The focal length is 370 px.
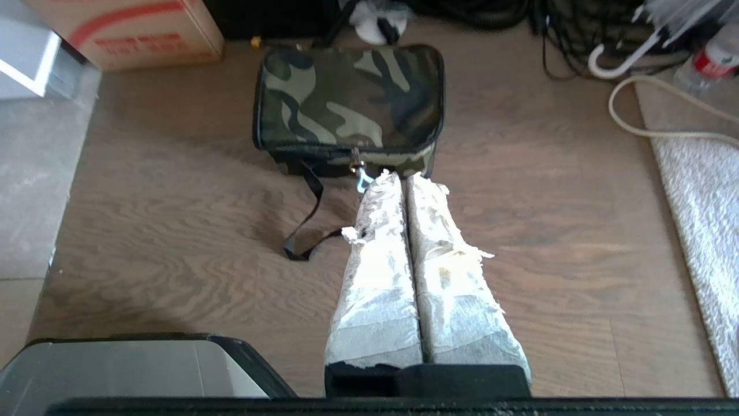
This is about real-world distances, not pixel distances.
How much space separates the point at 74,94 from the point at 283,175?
58.5 centimetres

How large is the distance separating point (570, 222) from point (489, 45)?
1.391 feet

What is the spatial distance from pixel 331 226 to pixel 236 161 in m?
0.257

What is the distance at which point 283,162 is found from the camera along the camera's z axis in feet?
2.208

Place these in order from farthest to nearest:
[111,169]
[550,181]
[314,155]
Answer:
[111,169], [550,181], [314,155]

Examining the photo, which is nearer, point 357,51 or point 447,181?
point 357,51

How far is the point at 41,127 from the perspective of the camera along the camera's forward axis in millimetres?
867

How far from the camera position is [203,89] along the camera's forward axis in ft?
2.812

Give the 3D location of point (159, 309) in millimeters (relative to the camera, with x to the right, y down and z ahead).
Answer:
(-404, 189, 701)

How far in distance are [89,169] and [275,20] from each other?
52.9cm

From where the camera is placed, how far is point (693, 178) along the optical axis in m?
0.682

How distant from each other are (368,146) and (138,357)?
410 millimetres

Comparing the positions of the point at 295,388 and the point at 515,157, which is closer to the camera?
the point at 295,388

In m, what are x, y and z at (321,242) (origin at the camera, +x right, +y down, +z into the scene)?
(-0.096, 0.063, 0.710)

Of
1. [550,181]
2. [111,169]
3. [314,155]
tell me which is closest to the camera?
[314,155]

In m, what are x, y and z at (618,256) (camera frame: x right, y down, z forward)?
(0.439, 0.082, 0.655)

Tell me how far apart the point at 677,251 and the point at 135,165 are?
1.084 meters

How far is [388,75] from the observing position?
0.619 m

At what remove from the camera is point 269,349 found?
658 mm

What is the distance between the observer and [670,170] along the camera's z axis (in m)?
0.689

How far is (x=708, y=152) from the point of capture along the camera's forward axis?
2.276 feet

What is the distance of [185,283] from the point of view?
2.334 feet

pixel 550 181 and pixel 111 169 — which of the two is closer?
pixel 550 181
